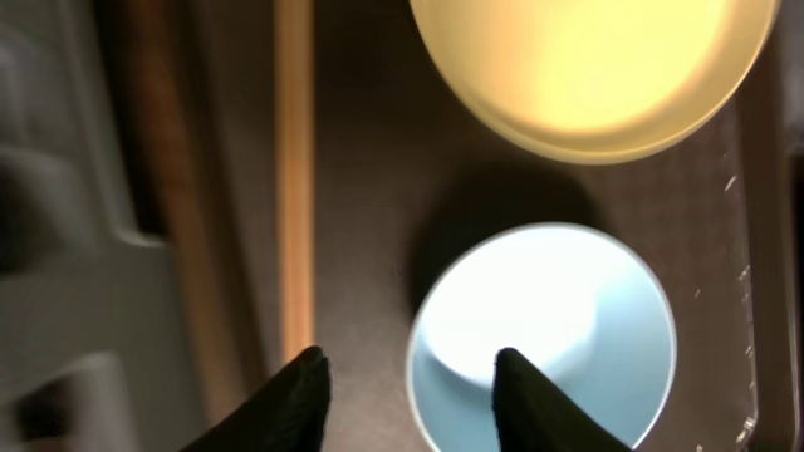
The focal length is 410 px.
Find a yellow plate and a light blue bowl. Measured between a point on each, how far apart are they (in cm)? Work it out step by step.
Yellow plate: at (596, 77), depth ≈ 20.9 cm
Light blue bowl: at (621, 383), depth ≈ 20.5 cm
Gap across the image ≈ 15.7 cm
Depth gap = 20.9 − 20.5 = 0.4 cm
Total distance = √(gap across the image² + depth gap²) = √(15.7² + 0.4²) = 15.7 cm
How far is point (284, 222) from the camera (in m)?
0.197
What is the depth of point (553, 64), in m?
0.206
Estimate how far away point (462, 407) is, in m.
0.212
